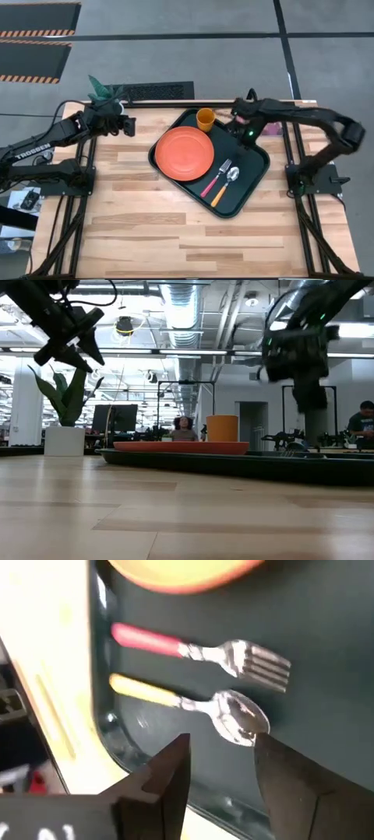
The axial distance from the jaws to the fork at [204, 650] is 4.5 inches.
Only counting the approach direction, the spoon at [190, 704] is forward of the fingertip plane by 4.9 inches.
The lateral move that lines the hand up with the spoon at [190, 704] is 0.7 inches to the left.
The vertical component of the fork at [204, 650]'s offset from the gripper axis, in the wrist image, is 0.9 inches up.
